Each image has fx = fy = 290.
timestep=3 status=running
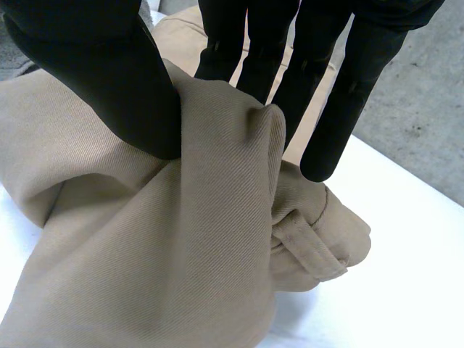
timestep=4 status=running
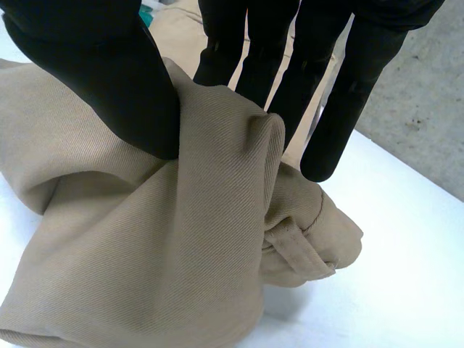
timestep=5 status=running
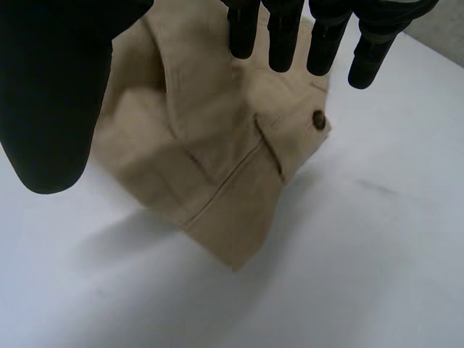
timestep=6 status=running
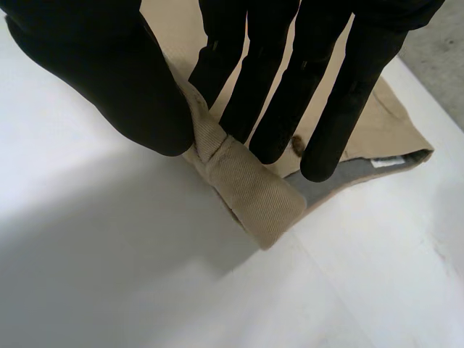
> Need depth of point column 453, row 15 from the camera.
51.9 centimeters
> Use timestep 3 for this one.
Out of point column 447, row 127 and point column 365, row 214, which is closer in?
Point column 365, row 214
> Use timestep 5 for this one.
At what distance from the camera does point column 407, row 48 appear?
55.8 centimeters
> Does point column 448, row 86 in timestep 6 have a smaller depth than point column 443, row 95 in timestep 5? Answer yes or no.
No
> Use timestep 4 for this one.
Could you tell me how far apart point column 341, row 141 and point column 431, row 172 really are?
55.7 centimeters
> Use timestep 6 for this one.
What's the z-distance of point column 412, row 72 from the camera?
59.1 centimeters
